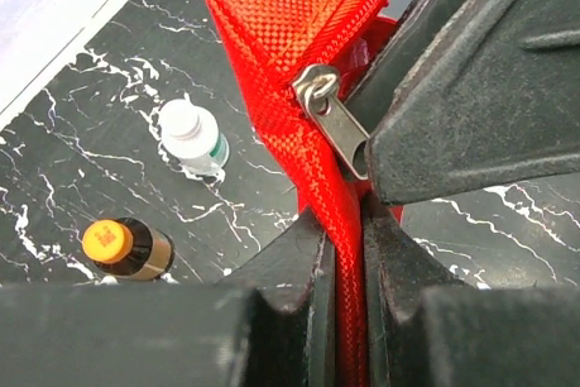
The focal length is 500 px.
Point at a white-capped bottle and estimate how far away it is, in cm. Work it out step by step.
Pixel: (195, 141)
Edges: (174, 155), (213, 116)
Apparent span = sqrt((213 - 174)**2 + (155 - 116)**2) = 55 px
Real span ~ 4.4 cm
Distance from the camera = focal length * real span / apparent span = 500 * 4.4 / 55 = 40.0 cm
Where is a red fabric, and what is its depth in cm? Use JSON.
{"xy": [296, 10], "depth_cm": 9.9}
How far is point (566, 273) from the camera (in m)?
0.46
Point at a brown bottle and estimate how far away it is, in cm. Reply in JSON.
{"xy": [121, 245], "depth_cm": 34.3}
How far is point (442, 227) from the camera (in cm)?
46.4
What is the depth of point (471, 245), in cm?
46.0
